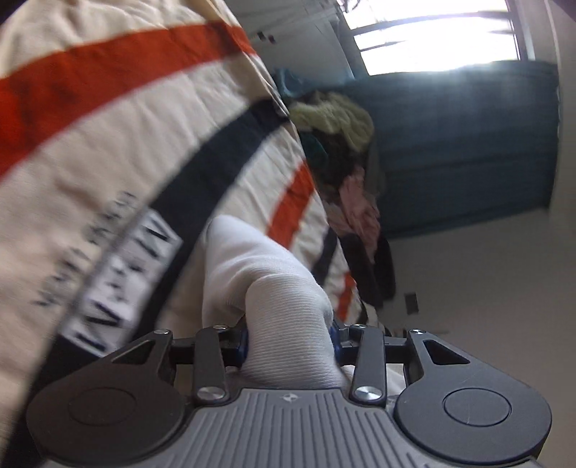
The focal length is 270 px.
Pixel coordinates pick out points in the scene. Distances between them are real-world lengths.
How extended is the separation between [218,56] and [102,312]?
0.483 m

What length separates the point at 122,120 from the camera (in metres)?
0.218

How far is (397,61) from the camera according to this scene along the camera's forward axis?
4.510 ft

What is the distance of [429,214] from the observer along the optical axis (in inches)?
79.91

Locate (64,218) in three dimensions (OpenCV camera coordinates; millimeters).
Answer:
(-177, -26, 157)

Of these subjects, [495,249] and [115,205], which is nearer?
[115,205]

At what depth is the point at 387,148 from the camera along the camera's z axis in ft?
5.515

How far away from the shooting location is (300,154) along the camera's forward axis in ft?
2.297

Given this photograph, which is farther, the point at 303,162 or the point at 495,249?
the point at 495,249

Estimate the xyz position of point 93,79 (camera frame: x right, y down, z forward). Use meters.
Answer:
(-0.198, -0.173, 0.175)

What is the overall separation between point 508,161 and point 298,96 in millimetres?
1685

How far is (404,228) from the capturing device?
2.182 m

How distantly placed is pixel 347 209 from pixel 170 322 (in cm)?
133.8

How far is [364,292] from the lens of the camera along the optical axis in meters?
1.577

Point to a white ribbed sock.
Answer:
(266, 277)

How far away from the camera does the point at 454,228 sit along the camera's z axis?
2.067m

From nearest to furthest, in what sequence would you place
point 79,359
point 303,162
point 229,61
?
point 79,359
point 229,61
point 303,162

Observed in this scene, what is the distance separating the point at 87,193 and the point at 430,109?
6.116ft
